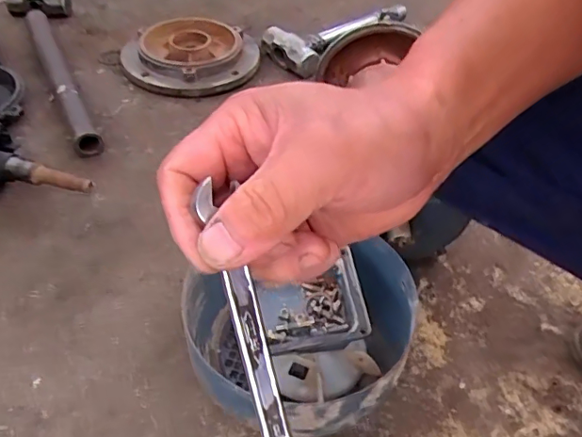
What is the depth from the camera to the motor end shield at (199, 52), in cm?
93.7
